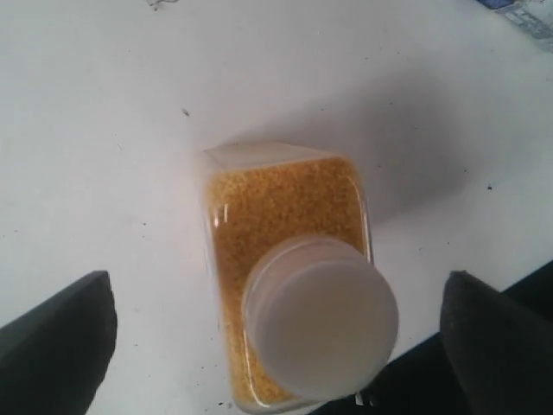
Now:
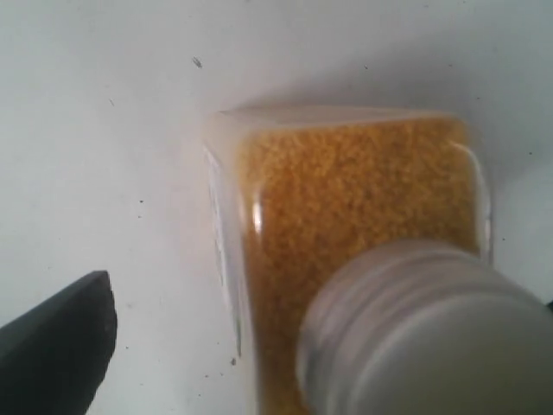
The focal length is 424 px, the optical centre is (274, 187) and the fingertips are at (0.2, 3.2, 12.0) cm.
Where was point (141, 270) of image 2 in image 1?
[143, 280]
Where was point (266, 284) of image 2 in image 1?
[227, 269]
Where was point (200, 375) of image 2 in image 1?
[197, 367]
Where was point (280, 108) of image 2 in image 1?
[243, 149]
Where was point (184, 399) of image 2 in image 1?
[184, 388]
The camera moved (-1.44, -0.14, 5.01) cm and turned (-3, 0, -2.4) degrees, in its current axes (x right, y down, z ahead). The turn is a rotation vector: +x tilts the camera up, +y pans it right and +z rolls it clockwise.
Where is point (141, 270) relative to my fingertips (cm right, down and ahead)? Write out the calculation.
Same point in image 1: (143, 280)
Lens distortion: small
Corrected for the turn = (143, 280) rotated by (3, 0, 2.4) degrees = (141, 251)
Disparity in y = 251 - 270 = -19 px
Pixels from centre = 251 - 187 = 64 px
Depth = (focal length * move down - pixels from centre * move ahead) / disparity = (424 * (-0.14) - 64 * 5.01) / (-19) = (-59.36 - 320.64) / (-19) = -380 / (-19) = 20.0 cm
Right of the camera = (x - centre x) * depth / focal length = (141 - 274) * 20.0 / 424 = -6.3 cm
Down from the camera = (y - centre y) * depth / focal length = (270 - 187) * 20.0 / 424 = 3.9 cm
From the fingertips = (right, down, depth) - fingertips = (-6.3, 3.9, 20.0) - (0.2, 3.2, 12.0) = (-6.5, 0.7, 8.0) cm
Between the fingers? no
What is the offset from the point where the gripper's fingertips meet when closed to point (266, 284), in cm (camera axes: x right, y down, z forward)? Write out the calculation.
Same point in image 1: (227, 269)
Lens distortion: small
Corrected for the turn = (227, 269) rotated by (3, 0, 2.4) degrees = (225, 244)
Disparity in x = 225 - 266 = -41 px
Pixels from centre = 225 - 274 = -49 px
Depth = (focal length * move right - pixels from centre * move ahead) / disparity = (424 * (-1.44) - (-49) * 5.01) / (-41) = (-610.56 - (-245.49)) / (-41) = -365.07 / (-41) = 8.9 cm
Right of the camera = (x - centre x) * depth / focal length = (266 - 274) * 8.9 / 424 = -0.2 cm
Down from the camera = (y - centre y) * depth / focal length = (284 - 187) * 8.9 / 424 = 2.0 cm
From the fingertips = (right, down, depth) - fingertips = (-0.2, 2.0, 8.9) - (0.2, 3.2, 12.0) = (-0.4, -1.2, -3.1) cm
Between the fingers? no
